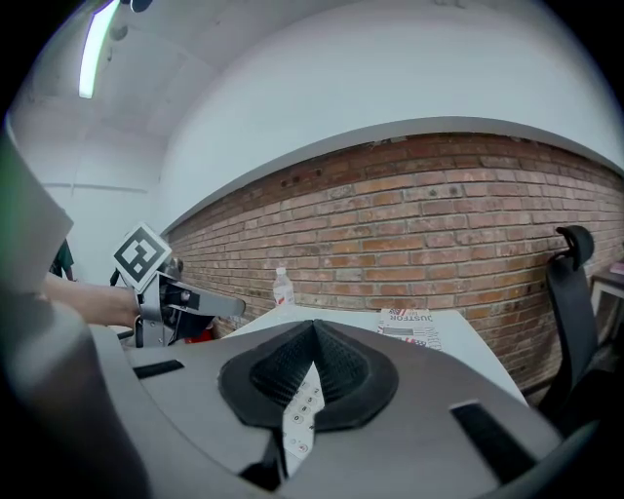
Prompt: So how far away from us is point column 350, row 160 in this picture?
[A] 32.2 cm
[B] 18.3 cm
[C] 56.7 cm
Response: C

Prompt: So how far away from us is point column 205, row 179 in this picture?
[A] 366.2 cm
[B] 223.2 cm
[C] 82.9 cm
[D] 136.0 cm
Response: C

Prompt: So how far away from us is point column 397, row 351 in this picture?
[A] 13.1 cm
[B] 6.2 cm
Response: B

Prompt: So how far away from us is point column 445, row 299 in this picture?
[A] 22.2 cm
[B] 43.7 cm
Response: B

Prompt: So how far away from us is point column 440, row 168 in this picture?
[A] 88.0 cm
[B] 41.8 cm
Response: B

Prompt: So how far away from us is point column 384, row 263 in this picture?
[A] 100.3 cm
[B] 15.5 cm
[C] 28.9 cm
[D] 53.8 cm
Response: D

